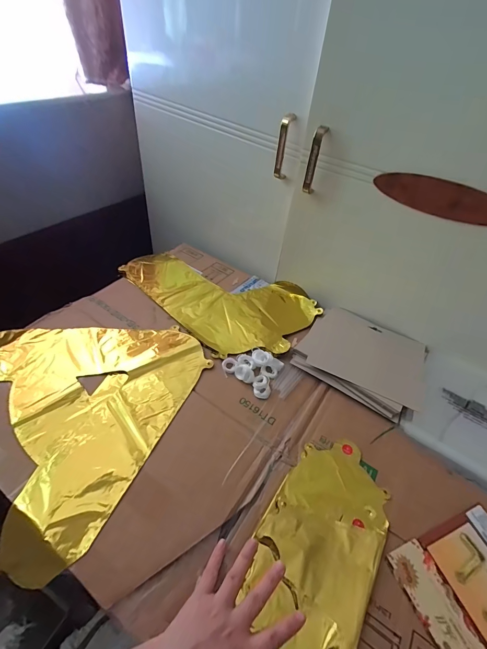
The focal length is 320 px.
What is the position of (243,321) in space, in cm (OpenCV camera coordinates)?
(-0.1, -0.7, 62.9)

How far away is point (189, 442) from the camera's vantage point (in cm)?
45.4

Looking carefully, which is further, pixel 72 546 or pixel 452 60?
pixel 452 60

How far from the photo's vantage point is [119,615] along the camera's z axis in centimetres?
33.1

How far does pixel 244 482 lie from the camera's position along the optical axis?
1.395 feet

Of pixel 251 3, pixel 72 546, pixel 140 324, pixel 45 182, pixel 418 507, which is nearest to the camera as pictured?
pixel 72 546

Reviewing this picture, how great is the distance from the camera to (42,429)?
1.476 feet

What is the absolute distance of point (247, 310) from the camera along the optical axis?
2.144 ft

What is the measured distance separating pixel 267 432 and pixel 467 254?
0.494 metres

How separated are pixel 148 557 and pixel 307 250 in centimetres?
57.5

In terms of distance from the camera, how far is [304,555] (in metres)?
0.373

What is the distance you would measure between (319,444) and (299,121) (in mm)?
519

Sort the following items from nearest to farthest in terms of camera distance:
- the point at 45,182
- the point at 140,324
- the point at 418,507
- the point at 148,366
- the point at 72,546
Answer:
the point at 72,546
the point at 418,507
the point at 148,366
the point at 140,324
the point at 45,182

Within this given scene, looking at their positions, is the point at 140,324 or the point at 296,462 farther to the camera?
the point at 140,324

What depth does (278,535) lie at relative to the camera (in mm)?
384

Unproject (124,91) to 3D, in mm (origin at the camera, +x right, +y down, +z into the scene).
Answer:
(-343, -673, 924)

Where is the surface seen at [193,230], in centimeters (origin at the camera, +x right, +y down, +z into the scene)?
(-15.7, -29.5, 100.6)

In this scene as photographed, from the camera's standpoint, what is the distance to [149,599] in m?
0.341

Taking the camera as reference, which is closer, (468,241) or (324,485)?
(324,485)

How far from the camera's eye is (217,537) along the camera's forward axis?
15.07 inches

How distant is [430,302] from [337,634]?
1.818 feet

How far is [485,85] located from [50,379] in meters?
0.903

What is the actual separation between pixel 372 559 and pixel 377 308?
1.506 feet
